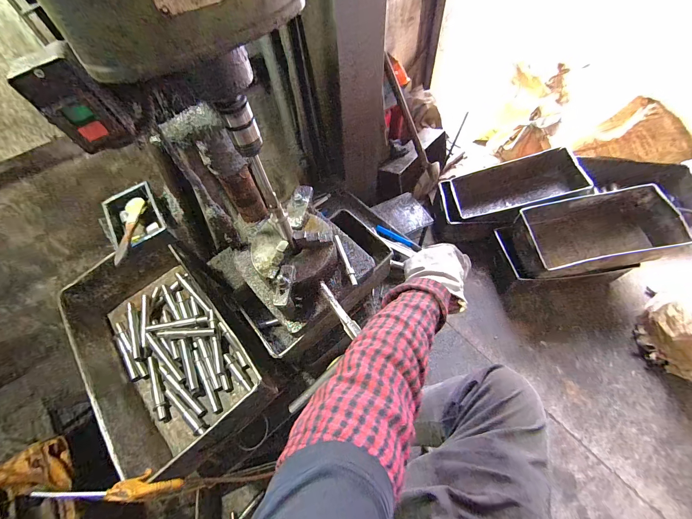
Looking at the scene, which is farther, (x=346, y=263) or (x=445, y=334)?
(x=445, y=334)

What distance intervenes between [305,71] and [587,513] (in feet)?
6.99

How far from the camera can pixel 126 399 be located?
77.5 centimetres

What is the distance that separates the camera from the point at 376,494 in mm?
213

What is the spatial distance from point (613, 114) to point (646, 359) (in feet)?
4.56

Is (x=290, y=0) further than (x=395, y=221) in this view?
No

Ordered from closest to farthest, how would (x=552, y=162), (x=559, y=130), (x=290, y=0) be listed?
1. (x=290, y=0)
2. (x=552, y=162)
3. (x=559, y=130)

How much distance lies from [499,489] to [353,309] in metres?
0.56

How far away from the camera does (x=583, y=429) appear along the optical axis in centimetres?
124.7

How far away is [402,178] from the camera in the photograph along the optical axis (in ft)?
5.32

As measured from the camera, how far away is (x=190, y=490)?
3.744 ft

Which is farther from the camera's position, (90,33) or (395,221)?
(395,221)

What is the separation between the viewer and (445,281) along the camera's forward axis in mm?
517

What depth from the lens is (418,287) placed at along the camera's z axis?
46.0 centimetres

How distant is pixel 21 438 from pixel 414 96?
2375 millimetres

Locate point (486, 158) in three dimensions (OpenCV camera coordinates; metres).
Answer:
(1.012, -0.728, 2.111)

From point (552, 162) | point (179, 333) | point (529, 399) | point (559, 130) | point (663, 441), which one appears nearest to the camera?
point (529, 399)

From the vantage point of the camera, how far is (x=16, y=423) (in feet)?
3.50

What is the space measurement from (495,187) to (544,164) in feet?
0.94

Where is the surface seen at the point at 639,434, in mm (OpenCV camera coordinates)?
(1228, 732, 1230)

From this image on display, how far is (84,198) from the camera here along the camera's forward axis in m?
1.19

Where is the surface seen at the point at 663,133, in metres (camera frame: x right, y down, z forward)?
(1.754, -0.694, 1.622)

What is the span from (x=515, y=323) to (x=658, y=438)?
2.172 ft
